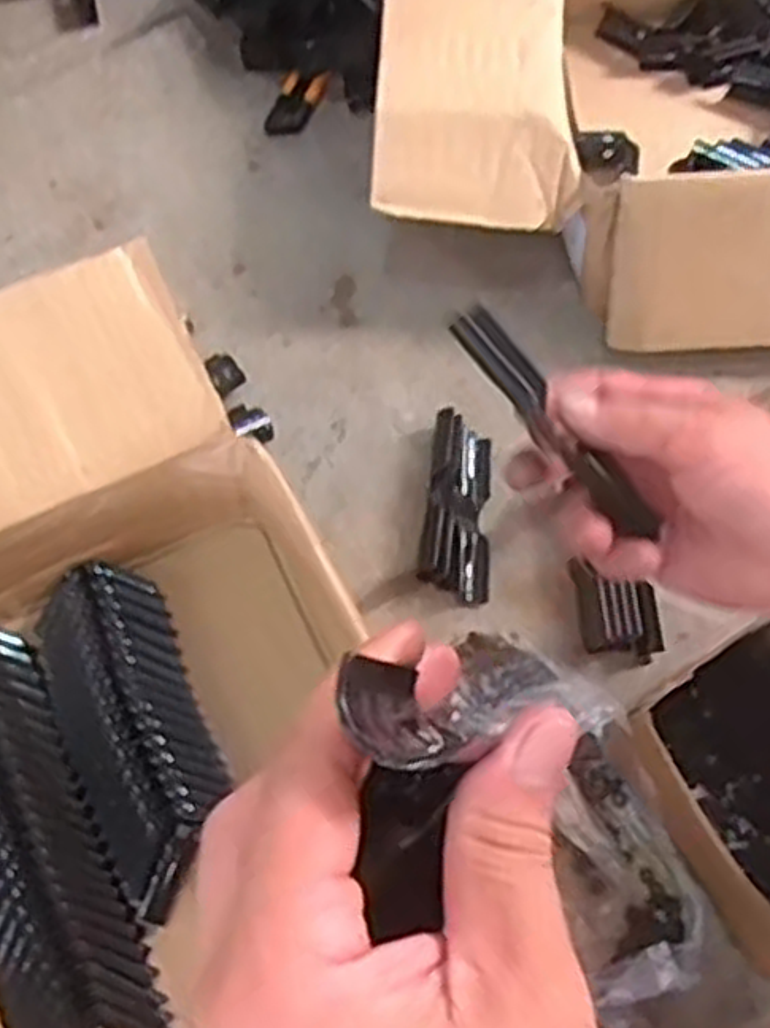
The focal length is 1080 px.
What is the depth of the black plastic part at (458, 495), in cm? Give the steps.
Edge pixels: (458, 413), (455, 600)
Actual size: about 13.5 cm
Size in pixels = sqrt((458 - 455)^2 + (600 - 413)^2) = 187 px
Depth = focal length * actual size / size in pixels = 1080 * 13.5 / 187 = 78.0 cm
